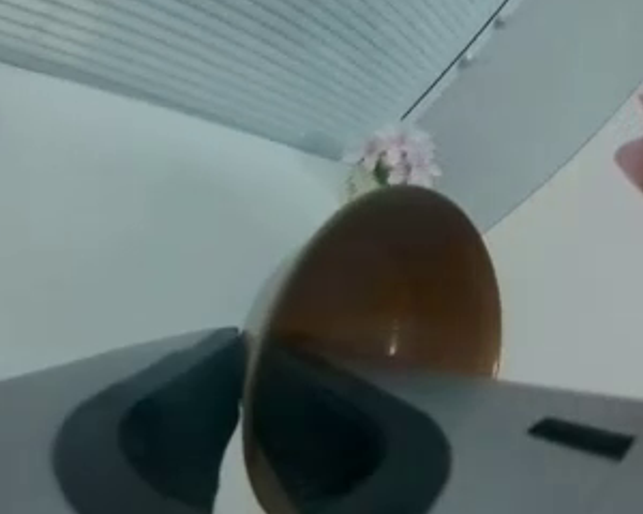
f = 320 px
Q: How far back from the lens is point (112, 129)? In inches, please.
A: Roughly 12.1 in
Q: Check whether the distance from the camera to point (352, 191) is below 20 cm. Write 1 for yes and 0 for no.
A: 0
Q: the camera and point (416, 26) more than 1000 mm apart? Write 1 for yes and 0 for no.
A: 0
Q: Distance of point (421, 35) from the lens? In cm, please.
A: Roughly 49.7 cm
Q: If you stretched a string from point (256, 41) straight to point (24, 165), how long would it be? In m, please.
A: Roughly 0.355 m
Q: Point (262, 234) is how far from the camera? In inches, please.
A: Roughly 15.8 in
